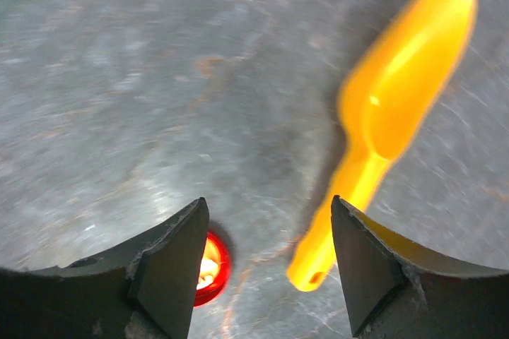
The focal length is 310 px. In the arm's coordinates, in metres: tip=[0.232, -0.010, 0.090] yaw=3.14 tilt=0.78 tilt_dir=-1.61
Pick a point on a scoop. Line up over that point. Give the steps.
Scoop: pixel (396, 81)
Spot straight below the gripper: (266, 180)
Error right in the image: about 0.079 m
Error up in the image: about 0.067 m
Image right, in the arm's axes = (cos(yaw), sin(yaw)) = (cos(3.14), sin(3.14)) = (-1.000, 0.002)
Image up, in the arm's axes = (-sin(yaw), cos(yaw)) = (-0.002, -1.000)
Move = error right * image right + error up * image up = 0.079 * (-1.000, 0.002) + 0.067 * (-0.002, -1.000) = (-0.079, -0.067) m
Target = tip + move = (0.232, -0.010) + (-0.079, -0.067) = (0.153, -0.077) m
Length of the move = sqrt((-0.079)^2 + (-0.067)^2) = 0.104 m
Lined up before the move (within 0.02 m)? 0.104 >= 0.02, so no
